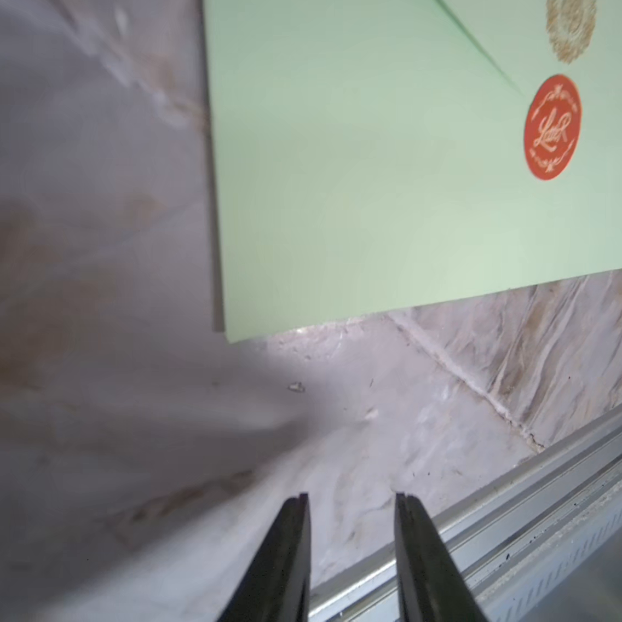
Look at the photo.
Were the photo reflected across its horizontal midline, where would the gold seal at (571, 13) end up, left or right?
right
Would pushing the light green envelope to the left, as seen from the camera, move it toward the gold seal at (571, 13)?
no
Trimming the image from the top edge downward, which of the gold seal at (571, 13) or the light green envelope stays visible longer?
the light green envelope
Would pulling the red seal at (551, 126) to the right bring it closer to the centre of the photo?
no
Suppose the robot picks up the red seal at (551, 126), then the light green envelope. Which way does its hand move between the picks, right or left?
left
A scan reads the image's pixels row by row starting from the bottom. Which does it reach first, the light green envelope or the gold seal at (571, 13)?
the light green envelope
